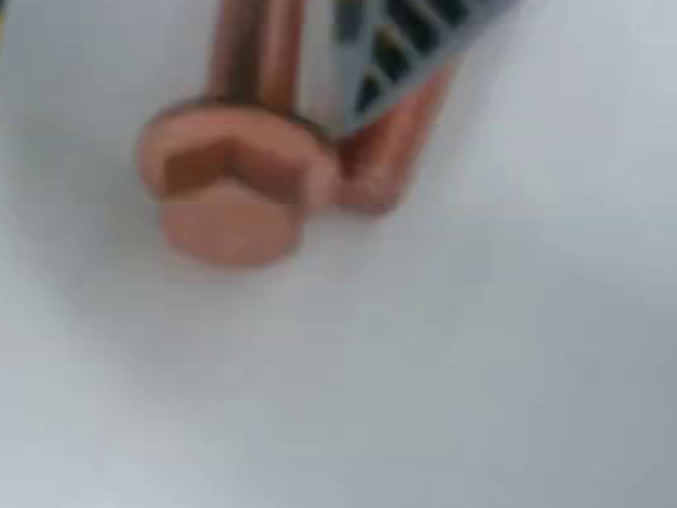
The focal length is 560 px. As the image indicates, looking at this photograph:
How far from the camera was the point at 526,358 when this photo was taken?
15.3cm

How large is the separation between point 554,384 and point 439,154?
0.070 m

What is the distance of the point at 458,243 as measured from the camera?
0.146 m

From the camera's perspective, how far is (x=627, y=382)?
0.492 feet

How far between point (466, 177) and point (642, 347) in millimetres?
62

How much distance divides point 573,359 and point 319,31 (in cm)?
10.5

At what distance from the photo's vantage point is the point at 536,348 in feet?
0.497

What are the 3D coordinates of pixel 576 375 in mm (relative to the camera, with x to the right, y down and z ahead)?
(63, 32, 152)

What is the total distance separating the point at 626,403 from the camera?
0.500 feet

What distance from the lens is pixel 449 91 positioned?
5.25 inches

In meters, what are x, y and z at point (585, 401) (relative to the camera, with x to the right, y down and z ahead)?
(0.066, 0.039, 0.154)

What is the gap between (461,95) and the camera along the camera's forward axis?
0.134 meters

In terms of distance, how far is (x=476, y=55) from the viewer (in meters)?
0.130

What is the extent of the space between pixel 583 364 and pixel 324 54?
103mm
